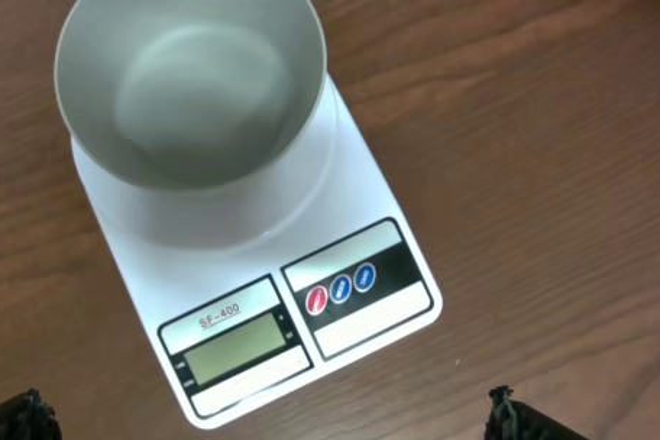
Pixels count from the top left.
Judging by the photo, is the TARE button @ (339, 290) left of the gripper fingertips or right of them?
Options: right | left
right
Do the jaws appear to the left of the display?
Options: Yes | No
No
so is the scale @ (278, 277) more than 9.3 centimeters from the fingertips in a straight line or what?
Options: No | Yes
Yes
